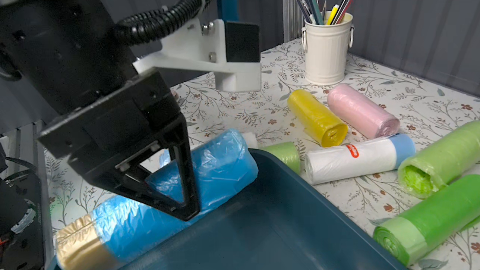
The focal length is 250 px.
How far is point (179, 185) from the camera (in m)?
0.184
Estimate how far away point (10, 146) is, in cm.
50.6
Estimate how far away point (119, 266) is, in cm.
19.3
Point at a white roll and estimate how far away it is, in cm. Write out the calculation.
Location: (376, 155)
Endpoints: (305, 169), (414, 148)
Span in pixels = √((414 - 305)² + (169 - 148)²) = 111 px
Real span ≈ 15.0 cm
Depth = focal length × real span / span in pixels = 250 × 15.0 / 111 = 33.8 cm
